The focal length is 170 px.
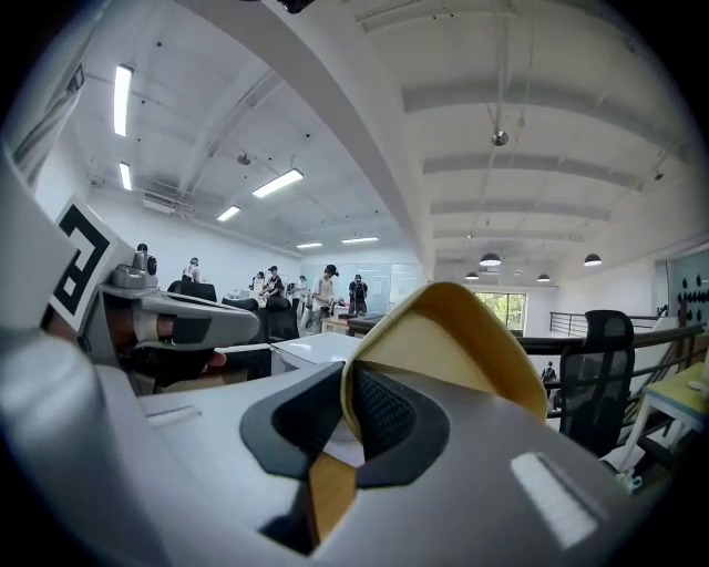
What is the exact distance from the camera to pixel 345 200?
4230 mm

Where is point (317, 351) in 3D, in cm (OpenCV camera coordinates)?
(-9.2, 18.6, 40.3)

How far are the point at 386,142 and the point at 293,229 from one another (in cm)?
571.1

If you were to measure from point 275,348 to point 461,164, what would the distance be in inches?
149.07

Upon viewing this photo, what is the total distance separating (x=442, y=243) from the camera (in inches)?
213.25

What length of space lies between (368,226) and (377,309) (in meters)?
2.804

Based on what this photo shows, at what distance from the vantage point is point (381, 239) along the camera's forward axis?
5.641 m

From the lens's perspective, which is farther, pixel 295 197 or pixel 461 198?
pixel 295 197

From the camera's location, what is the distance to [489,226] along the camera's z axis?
3882mm

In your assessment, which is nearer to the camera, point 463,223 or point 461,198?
point 461,198

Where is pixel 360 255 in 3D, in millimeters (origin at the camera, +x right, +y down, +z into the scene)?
(260, -869, 5933)

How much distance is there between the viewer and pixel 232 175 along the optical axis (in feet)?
9.570

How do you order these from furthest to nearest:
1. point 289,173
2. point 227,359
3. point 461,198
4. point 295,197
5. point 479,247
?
point 479,247, point 295,197, point 461,198, point 289,173, point 227,359

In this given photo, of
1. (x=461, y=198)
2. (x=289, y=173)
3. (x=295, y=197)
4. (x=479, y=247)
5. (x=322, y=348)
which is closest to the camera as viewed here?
(x=322, y=348)

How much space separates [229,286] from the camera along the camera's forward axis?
4.615 m

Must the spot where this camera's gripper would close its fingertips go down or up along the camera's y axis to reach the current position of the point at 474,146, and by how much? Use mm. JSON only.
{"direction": "up", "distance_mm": 2286}

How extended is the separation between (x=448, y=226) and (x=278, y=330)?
5.087 metres

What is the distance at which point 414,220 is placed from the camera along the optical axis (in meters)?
2.133

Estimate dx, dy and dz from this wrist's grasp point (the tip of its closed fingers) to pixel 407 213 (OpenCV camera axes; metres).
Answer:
(0.632, -0.823, 1.705)

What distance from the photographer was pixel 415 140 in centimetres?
216.3

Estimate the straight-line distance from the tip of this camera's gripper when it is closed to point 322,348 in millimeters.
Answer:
366

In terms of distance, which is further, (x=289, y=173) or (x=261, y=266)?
(x=261, y=266)

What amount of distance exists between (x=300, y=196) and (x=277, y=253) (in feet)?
8.925

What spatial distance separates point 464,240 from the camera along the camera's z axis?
15.954 feet

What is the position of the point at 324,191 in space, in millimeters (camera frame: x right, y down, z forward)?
(-722, -2182, 3797)

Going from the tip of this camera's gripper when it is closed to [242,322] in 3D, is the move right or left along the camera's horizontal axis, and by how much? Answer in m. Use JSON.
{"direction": "left", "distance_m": 0.091}

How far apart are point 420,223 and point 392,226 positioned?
2.446m
